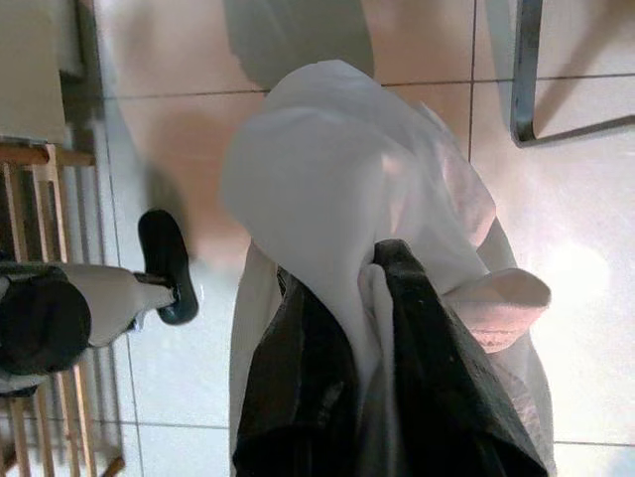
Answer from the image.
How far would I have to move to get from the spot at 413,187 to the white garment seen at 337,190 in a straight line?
3.8 cm

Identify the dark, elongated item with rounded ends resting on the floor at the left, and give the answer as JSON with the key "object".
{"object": "black shoe"}

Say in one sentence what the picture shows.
The picture shows a dark gripper holding a crumpled white fabric item over a tiled floor.

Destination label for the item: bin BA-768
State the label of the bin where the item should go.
Bin BA-768

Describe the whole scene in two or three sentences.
A pair of black gripper jaws holds a bunched-up white cloth above a floor of pale, shiny tiles. On the left are wooden slats and part of a person or figure wearing a black shoe. A bent metal bar stands at the upper right.

